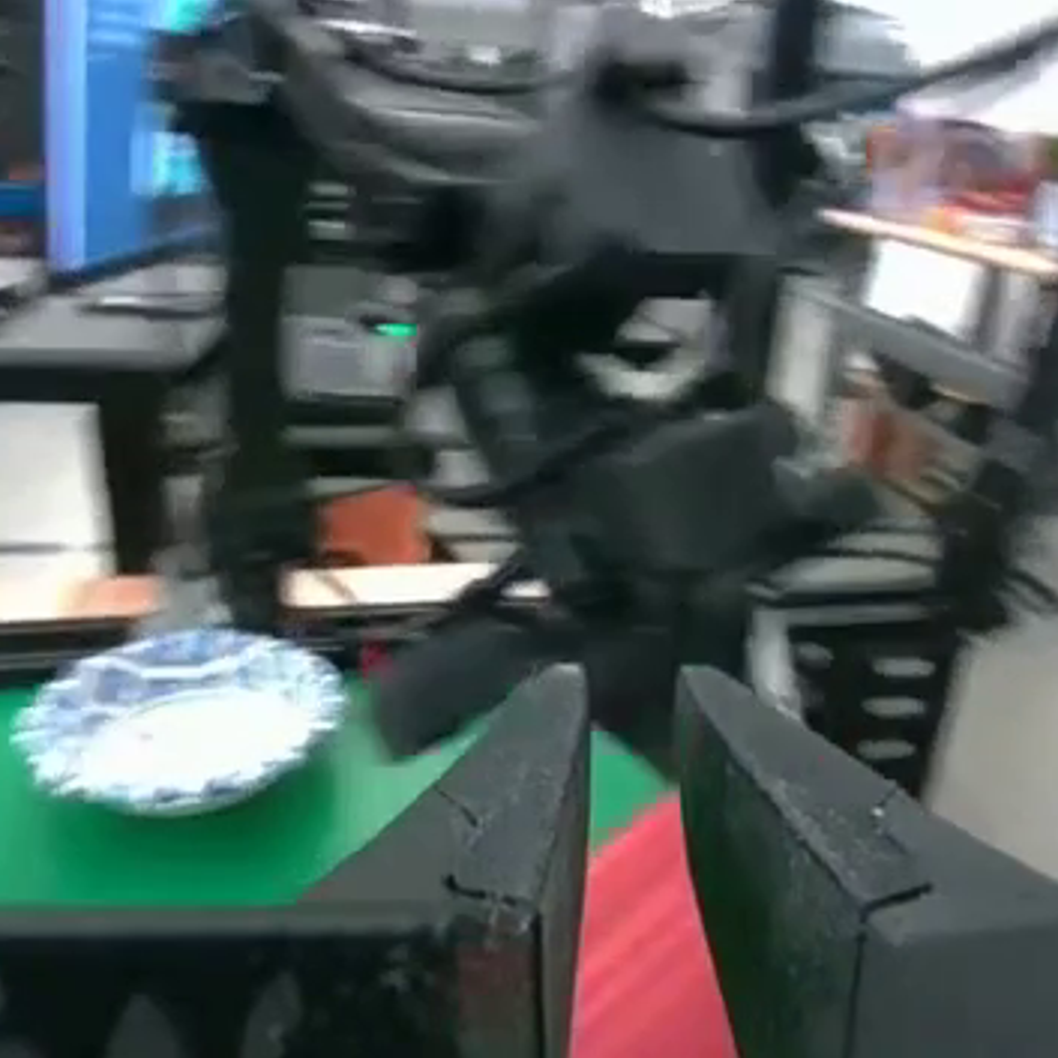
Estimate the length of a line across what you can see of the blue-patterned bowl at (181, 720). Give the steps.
Real size ≈ 19.3 cm
Edges: (16, 722), (340, 722)
Size in pixels = 340 - 16 = 324 px
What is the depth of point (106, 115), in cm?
90.8
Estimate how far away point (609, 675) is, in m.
0.296
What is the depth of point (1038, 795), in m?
2.178
